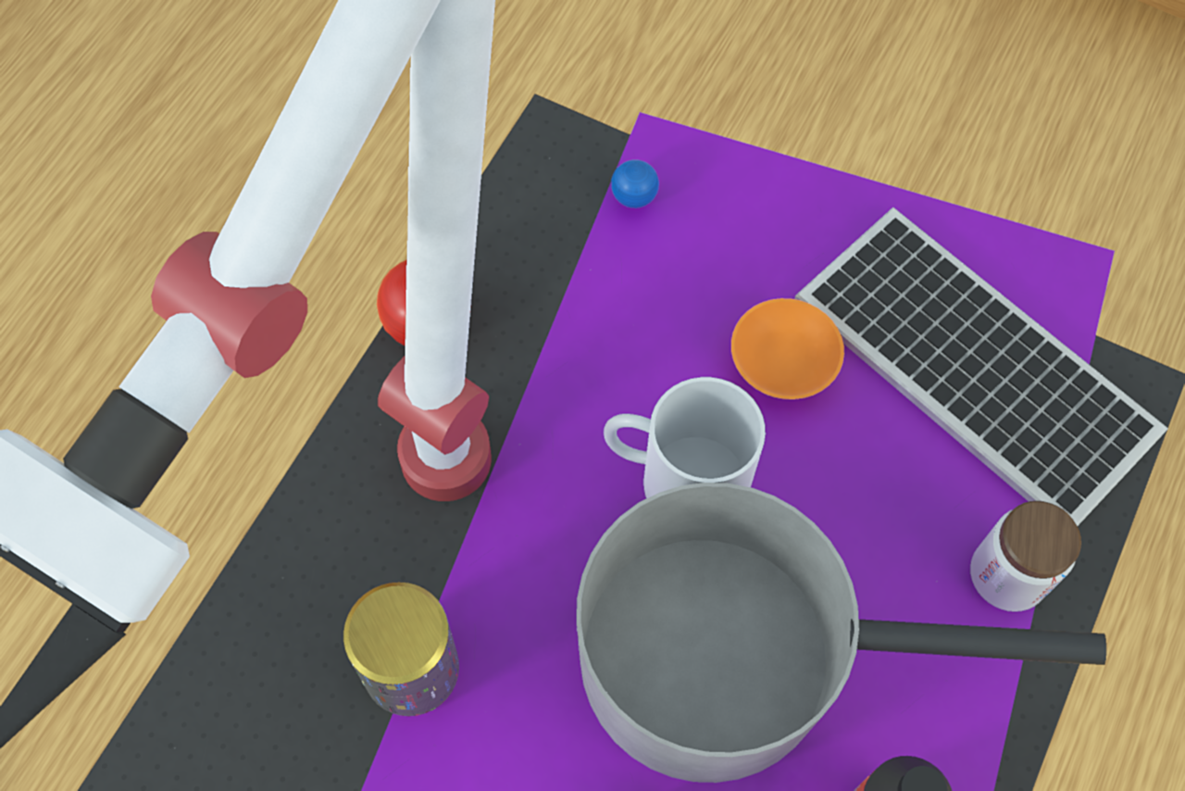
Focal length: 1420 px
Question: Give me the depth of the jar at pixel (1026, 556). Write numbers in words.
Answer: one hundred five centimetres

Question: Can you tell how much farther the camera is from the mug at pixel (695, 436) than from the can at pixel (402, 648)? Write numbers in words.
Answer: nineteen centimetres

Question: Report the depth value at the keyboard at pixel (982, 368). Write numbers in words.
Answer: one hundred twenty centimetres

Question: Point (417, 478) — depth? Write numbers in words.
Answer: one hundred thirteen centimetres

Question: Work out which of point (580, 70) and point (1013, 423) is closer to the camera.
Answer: point (1013, 423)

